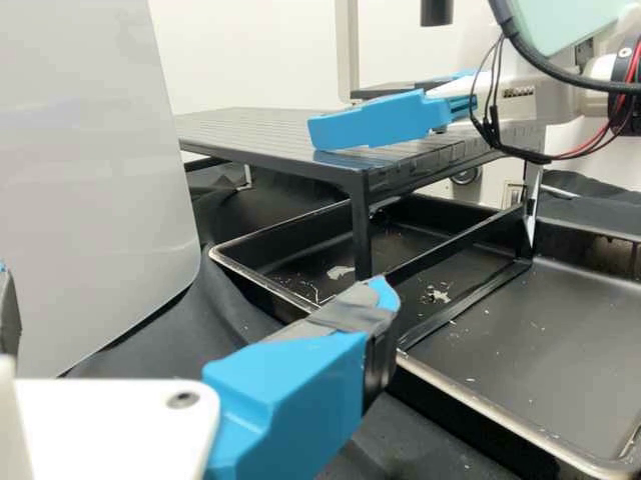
the point at (x=286, y=268) z-depth (mm): 491
range the shallow black tray located at (x=520, y=349) to the point at (x=506, y=458) (mm): 116
the point at (x=637, y=200) depth value (mm): 561
